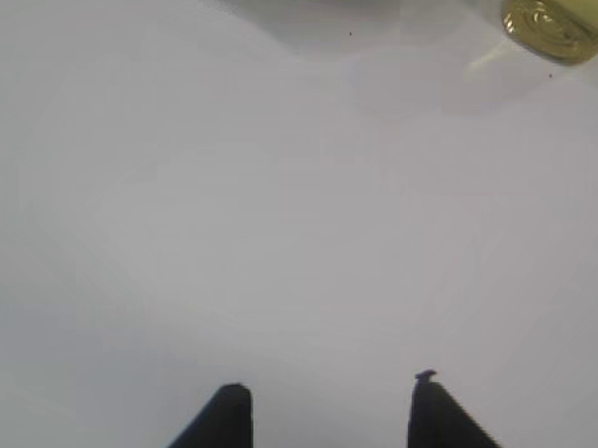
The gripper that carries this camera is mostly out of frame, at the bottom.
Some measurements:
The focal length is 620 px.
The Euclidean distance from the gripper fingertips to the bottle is 29.5 cm.
